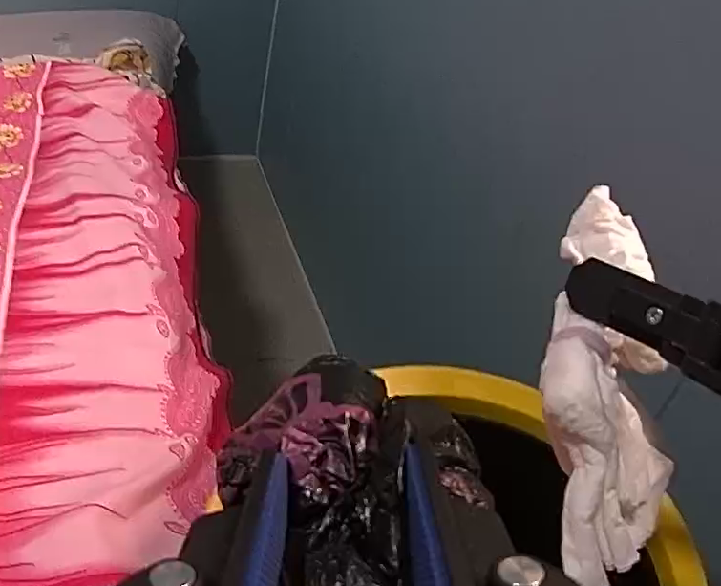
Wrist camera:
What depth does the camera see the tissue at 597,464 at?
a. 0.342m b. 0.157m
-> b.
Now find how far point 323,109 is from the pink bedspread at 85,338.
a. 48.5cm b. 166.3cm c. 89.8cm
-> c.
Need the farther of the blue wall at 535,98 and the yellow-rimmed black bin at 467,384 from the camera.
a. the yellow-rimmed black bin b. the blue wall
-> b.
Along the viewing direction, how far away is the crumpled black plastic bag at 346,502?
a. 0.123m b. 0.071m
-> a.
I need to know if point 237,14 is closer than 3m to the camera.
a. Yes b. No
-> a.
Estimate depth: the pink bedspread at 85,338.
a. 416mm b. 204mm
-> a.
